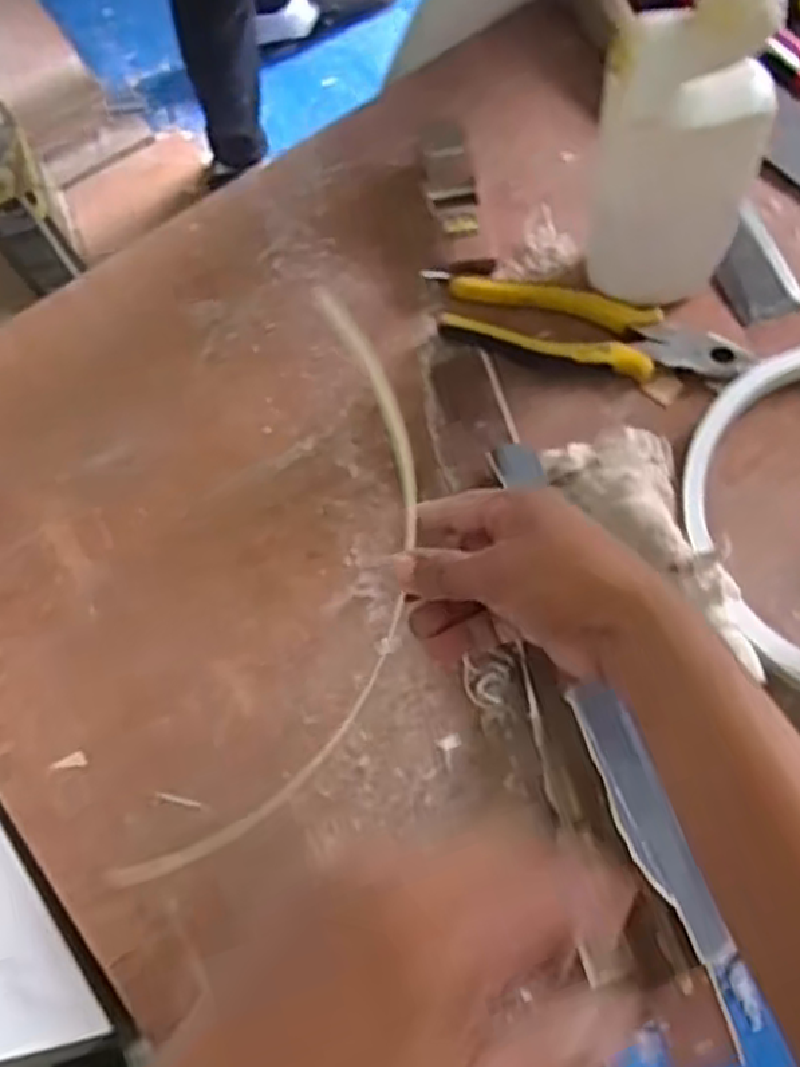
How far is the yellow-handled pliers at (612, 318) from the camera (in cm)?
69.3
